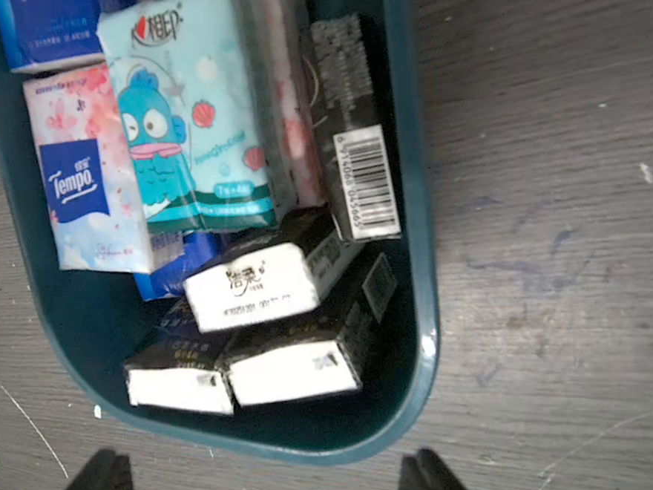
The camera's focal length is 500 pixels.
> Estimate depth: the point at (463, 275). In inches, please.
Somewhere near 8.0 inches.
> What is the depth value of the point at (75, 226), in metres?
Roughly 0.189 metres.
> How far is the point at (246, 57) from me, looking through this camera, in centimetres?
Around 14.9 centimetres.
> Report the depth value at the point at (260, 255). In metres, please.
The depth is 0.156 metres.
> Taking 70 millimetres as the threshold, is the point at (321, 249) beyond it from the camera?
yes
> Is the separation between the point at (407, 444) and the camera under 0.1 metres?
no
